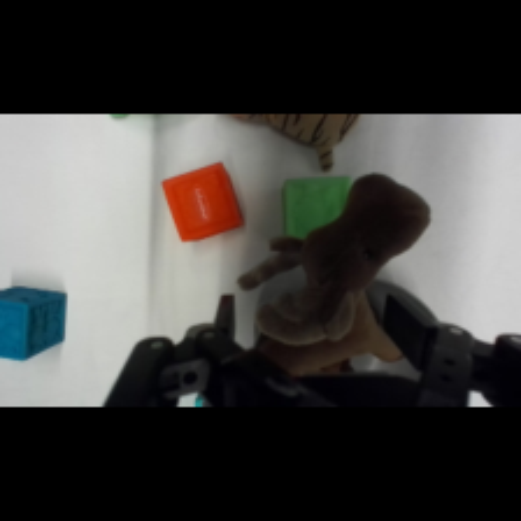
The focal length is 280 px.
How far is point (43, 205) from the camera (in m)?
0.30
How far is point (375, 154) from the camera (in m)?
0.28
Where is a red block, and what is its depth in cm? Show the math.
Pixel: (201, 201)
Edges: (171, 213), (233, 193)
Apparent size = sqrt((233 - 171)**2 + (213 - 193)**2) = 65 px
Real size ~ 5.6 cm
Depth = focal length * real size / apparent size = 280 * 5.6 / 65 = 24.1 cm
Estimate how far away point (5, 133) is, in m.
0.29
